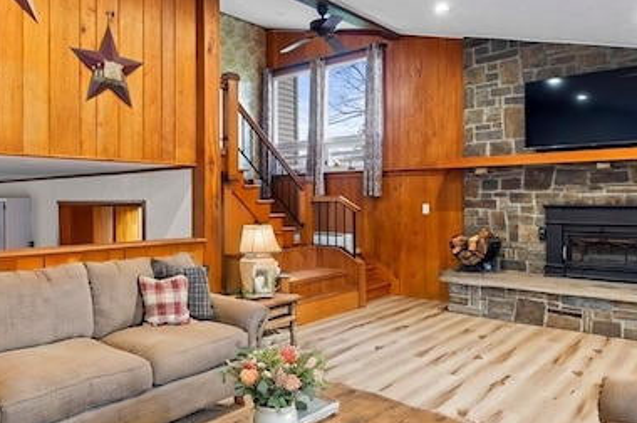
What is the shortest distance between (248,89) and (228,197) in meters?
3.69

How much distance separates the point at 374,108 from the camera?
7364 millimetres

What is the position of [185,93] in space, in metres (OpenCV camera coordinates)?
(-1.19, -1.04, 4.44)

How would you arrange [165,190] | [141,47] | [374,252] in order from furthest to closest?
[374,252] > [165,190] > [141,47]

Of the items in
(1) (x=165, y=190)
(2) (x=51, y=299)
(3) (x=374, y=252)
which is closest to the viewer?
(2) (x=51, y=299)

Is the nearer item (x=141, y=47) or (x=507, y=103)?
(x=141, y=47)

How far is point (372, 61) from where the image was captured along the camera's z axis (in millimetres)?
7381

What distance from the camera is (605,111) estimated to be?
5807 millimetres

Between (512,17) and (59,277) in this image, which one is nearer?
(59,277)

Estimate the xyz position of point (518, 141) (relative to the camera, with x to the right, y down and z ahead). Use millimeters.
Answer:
(2362, -837, 6485)

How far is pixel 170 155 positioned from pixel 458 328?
11.5 ft

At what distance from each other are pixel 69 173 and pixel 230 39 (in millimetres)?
3908

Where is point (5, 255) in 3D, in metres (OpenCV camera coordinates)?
(-2.10, 0.30, 3.25)

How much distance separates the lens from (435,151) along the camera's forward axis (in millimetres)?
7060

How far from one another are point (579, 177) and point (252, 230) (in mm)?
3958

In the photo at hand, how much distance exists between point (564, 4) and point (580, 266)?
10.1 feet

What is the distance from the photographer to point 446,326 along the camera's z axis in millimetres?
5727

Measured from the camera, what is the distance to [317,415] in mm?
2199

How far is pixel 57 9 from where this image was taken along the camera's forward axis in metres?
3.44

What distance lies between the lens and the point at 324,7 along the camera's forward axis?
206 inches

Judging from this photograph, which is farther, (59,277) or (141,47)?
(141,47)

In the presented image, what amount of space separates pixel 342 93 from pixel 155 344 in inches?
230

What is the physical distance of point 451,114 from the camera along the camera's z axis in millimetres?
6943
